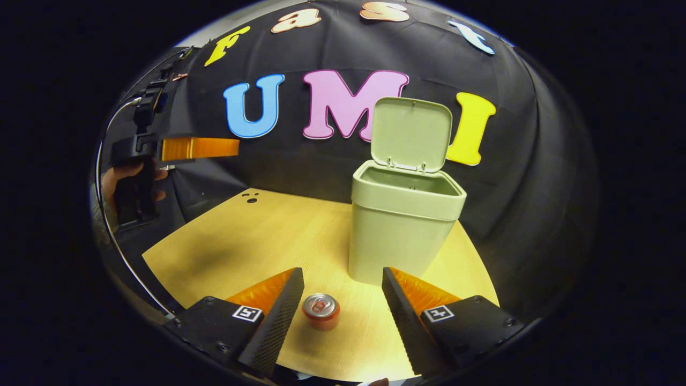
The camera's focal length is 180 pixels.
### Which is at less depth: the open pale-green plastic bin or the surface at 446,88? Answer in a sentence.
Of the open pale-green plastic bin and the surface at 446,88, the camera is closer to the open pale-green plastic bin.

